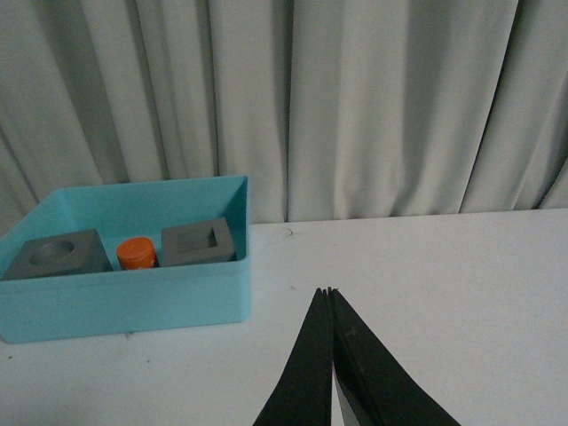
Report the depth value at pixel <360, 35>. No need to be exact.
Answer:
19 in
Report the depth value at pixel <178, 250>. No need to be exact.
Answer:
18 in
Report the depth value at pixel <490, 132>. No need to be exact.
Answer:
22 in
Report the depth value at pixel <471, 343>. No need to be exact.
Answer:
16 in
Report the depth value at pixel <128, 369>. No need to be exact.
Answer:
16 in
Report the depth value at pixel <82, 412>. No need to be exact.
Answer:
14 in
